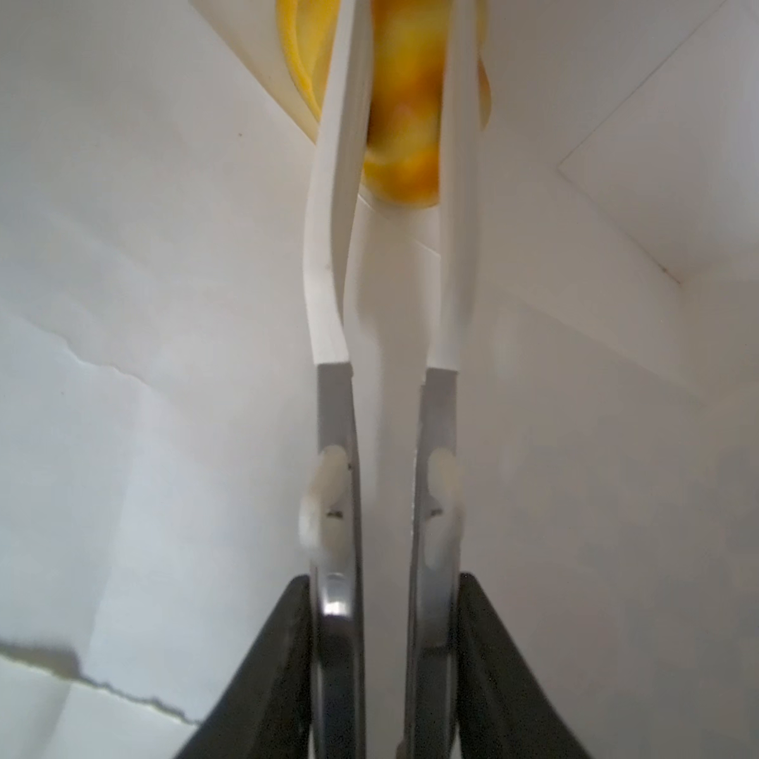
* **the smooth yellow pastry at 397,130 lateral displacement from the gripper axis:** 7 mm right
* **gripper line to the smooth yellow pastry at 397,130, vertical (wrist cam):** 89 mm up
* **the smooth yellow pastry at 397,130 forward separation from fingertips along the gripper's axis:** 100 mm
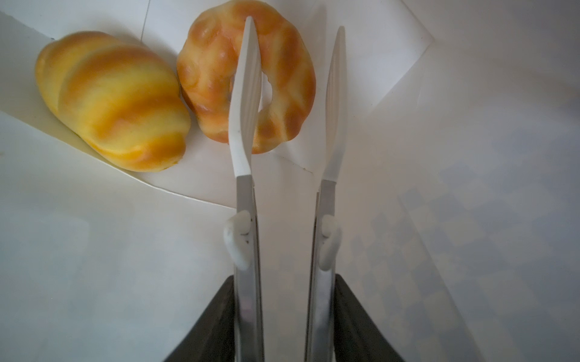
* **the ridged pale-yellow pastry at 109,87 lateral displacement from the gripper axis:** 105 mm left
* **gripper line to the ridged pale-yellow pastry at 109,87, vertical (wrist cam):** 76 mm up
* **the ridged pale-yellow pastry at 109,87 forward separation from fingertips along the gripper's axis:** 72 mm
